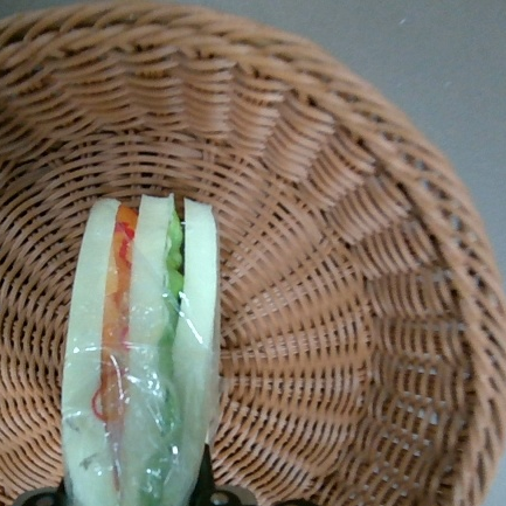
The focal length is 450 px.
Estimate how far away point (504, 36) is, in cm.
19.6
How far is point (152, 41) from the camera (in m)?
0.15
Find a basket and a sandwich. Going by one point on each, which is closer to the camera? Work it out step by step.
Basket: at (353, 291), depth ≈ 20.5 cm
Sandwich: at (138, 351), depth ≈ 13.8 cm
Comparison: 13.8 < 20.5
Answer: sandwich
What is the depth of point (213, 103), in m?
0.17
